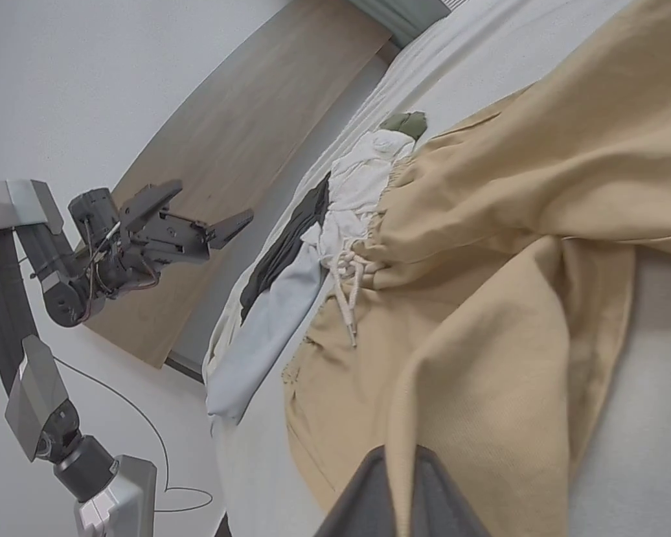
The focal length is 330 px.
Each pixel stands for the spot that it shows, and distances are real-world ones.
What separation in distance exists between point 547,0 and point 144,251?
61.7 centimetres

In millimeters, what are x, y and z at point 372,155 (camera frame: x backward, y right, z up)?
(-470, 50, 163)

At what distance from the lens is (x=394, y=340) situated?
24.9 centimetres

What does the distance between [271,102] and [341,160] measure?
70.4 cm

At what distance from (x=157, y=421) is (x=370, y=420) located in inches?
41.94

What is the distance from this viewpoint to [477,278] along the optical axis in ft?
0.637

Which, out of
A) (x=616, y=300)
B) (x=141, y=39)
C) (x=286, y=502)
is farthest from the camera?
(x=141, y=39)

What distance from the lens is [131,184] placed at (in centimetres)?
92.9

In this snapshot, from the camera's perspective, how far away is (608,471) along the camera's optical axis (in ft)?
0.278

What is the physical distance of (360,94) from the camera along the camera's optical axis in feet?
3.932

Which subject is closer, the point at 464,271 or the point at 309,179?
the point at 464,271

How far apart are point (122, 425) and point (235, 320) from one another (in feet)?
2.086

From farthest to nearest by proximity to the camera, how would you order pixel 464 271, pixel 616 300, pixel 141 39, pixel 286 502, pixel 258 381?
1. pixel 141 39
2. pixel 258 381
3. pixel 286 502
4. pixel 464 271
5. pixel 616 300

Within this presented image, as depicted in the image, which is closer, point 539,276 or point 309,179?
point 539,276

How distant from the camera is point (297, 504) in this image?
23.8cm

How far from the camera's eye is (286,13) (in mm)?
1083

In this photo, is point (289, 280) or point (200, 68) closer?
point (289, 280)

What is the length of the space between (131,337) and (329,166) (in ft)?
2.418

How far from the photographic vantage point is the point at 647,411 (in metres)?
0.083

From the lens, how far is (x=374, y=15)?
3.810 feet

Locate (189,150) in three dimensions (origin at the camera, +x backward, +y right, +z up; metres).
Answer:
(-0.983, -0.456, 0.355)

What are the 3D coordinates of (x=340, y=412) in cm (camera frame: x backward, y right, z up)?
(-25.6, 0.1, -11.4)

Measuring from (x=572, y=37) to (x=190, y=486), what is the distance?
4.808ft
